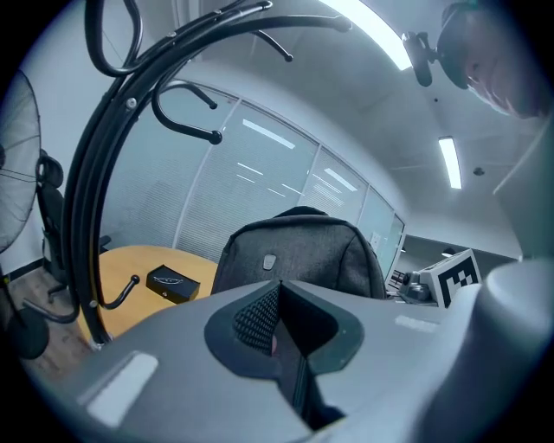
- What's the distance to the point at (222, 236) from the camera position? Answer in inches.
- 47.3 in
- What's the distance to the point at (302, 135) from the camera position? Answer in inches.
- 52.5 in
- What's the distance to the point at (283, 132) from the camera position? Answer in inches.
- 50.0 in
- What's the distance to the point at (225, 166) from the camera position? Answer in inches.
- 44.7 in
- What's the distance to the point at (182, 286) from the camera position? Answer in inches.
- 19.6 in
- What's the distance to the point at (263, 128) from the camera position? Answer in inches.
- 47.2 in
